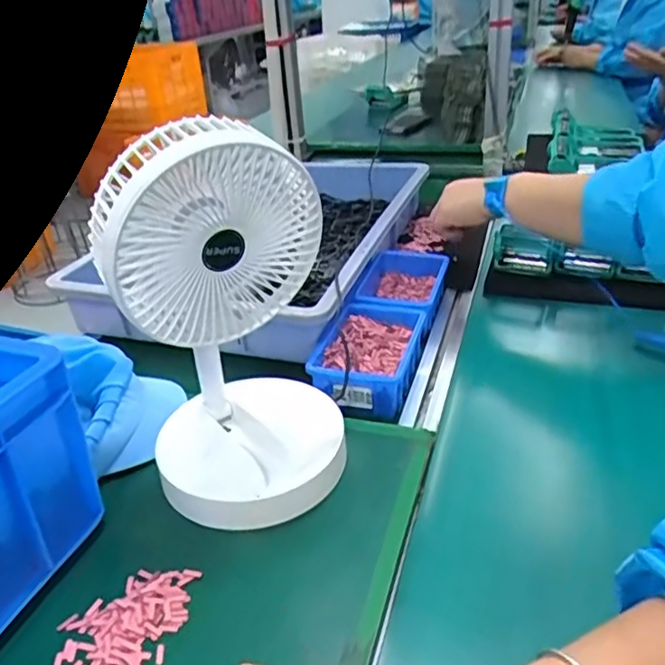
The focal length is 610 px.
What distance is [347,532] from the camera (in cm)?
46.7

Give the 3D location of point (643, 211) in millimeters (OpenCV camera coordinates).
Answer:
(299, -116, 585)

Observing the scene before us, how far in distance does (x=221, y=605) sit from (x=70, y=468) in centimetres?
14.8

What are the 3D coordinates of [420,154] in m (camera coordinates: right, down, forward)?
(0.187, -0.378, 1.291)

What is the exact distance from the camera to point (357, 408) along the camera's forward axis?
0.605 metres

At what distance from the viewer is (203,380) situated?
21.55 inches

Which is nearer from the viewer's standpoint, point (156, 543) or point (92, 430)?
point (156, 543)

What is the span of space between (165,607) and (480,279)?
567 millimetres

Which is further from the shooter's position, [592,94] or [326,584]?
[592,94]

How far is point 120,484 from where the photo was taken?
0.510 metres

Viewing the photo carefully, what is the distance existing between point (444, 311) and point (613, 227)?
217 mm

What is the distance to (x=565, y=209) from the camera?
0.662m

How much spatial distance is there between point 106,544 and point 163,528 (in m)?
0.044

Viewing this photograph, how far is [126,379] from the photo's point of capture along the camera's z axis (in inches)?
22.06

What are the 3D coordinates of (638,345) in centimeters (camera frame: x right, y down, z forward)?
(35.0, 1.5, 69.7)

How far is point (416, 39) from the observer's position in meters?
2.352

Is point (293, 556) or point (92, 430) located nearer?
point (293, 556)

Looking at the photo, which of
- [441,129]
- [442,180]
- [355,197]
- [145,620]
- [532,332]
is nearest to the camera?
[145,620]

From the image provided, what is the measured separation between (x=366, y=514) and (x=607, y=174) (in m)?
0.413

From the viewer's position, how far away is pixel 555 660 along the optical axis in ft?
1.009

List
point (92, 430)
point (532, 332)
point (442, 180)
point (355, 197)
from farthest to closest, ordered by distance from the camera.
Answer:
1. point (442, 180)
2. point (355, 197)
3. point (532, 332)
4. point (92, 430)

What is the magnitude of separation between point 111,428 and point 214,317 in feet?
0.499

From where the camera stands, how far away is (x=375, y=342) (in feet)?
2.180
